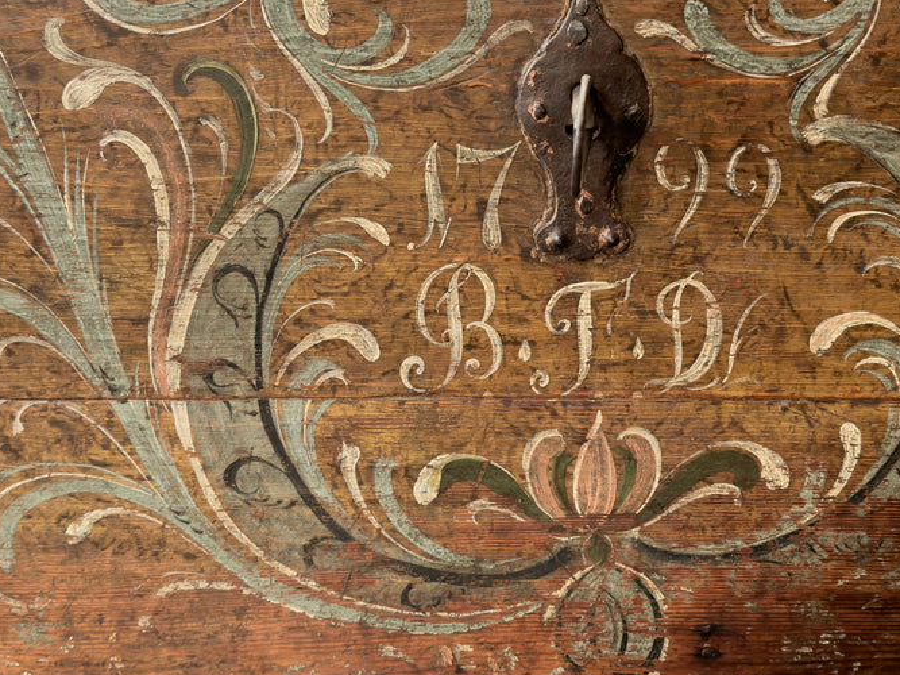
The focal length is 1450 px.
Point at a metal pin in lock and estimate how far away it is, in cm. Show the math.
Location: (578, 139)
Endpoints: (578, 211), (586, 74)
Size in pixels = √((586 − 578)² + (211 − 74)²) = 137 px
Actual size ≈ 6.0 cm
Depth = focal length × actual size / size in pixels = 1450 × 6.0 / 137 = 63.5 cm
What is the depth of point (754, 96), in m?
0.667
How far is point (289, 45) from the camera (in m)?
0.660
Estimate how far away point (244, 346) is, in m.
0.688
